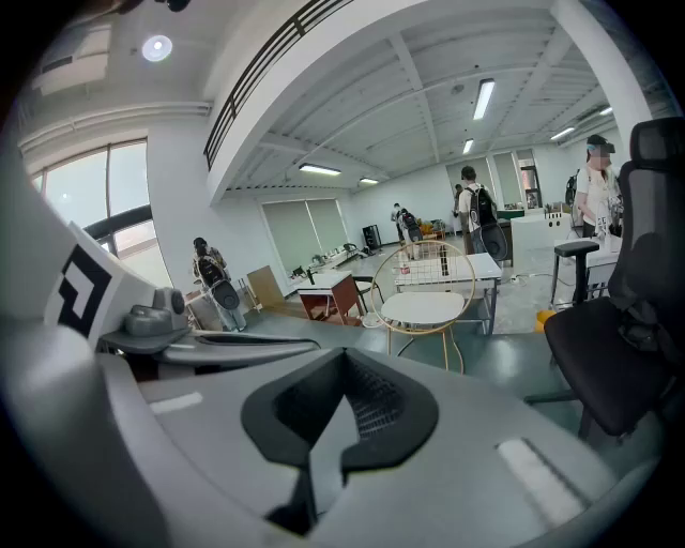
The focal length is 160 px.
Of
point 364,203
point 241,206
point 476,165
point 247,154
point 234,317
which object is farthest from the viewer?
point 364,203

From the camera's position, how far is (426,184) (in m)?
4.67

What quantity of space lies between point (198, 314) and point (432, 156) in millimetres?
6614

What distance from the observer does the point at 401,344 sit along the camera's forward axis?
3.511ft

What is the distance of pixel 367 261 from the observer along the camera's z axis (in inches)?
186.81

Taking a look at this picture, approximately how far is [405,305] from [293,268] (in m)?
3.76

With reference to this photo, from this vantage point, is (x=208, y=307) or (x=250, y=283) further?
(x=250, y=283)

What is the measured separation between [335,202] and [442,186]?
3.73 m

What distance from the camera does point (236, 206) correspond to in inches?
113.79

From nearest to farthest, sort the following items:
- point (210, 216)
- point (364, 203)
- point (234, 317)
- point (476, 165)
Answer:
1. point (234, 317)
2. point (210, 216)
3. point (476, 165)
4. point (364, 203)

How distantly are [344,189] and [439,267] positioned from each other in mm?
5888

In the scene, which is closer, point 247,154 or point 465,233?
point 247,154

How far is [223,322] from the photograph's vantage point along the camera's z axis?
2293 millimetres

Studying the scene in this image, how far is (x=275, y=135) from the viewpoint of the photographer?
1.70m

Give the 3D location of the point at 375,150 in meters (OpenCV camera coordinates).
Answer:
(0.640, -2.722, 3.102)

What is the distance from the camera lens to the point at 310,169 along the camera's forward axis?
2556mm

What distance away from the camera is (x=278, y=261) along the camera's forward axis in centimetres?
369.8

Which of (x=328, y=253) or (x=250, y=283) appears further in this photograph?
(x=328, y=253)

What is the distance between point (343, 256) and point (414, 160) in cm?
375.2

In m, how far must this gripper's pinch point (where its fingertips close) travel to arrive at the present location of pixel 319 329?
1.63

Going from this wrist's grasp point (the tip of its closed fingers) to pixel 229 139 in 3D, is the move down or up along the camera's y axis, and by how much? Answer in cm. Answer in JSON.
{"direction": "up", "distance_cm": 171.9}

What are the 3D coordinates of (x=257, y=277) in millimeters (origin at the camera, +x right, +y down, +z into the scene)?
(-1884, 125, 3172)

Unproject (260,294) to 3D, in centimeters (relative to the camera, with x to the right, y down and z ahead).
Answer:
(-181.2, 48.7, 316.6)

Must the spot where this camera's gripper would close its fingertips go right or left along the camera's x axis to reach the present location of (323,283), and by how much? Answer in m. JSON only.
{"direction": "left", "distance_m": 0.215}

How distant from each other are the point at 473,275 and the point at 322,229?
15.997 ft

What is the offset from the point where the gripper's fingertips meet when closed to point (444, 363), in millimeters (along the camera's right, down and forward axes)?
(583, 485, 685)

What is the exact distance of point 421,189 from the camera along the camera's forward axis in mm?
4799
